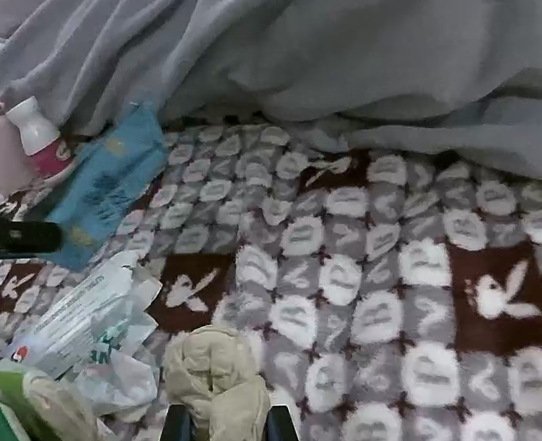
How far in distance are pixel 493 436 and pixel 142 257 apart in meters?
0.24

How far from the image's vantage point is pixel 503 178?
0.21m

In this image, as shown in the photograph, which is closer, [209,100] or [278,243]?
[278,243]

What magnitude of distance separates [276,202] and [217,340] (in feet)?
0.49

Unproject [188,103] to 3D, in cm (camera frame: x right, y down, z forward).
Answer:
(-7.0, -10.8, 34.2)

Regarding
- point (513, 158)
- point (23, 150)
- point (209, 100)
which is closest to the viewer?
point (513, 158)

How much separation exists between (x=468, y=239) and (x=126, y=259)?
8.16 inches

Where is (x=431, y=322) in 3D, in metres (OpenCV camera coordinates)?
(0.070, 0.041, 0.159)

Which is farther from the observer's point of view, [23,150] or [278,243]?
[23,150]

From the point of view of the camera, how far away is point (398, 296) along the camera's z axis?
0.17m

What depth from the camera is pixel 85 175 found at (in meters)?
0.22

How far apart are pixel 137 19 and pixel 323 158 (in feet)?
0.59

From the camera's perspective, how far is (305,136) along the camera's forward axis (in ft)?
0.99

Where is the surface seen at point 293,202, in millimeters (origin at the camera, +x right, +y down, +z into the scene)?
(14, -12, 253)

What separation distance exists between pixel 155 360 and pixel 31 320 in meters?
0.13

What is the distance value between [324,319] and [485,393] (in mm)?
84

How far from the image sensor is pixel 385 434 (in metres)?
0.13

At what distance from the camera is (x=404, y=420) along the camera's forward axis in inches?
5.20

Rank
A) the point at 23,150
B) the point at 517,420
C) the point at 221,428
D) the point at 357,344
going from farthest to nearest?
the point at 23,150 → the point at 357,344 → the point at 517,420 → the point at 221,428

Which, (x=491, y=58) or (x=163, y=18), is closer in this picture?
(x=491, y=58)

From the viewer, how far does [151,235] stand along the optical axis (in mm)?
285

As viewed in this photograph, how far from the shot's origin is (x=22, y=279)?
0.30 meters

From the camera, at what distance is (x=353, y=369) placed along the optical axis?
0.16 meters
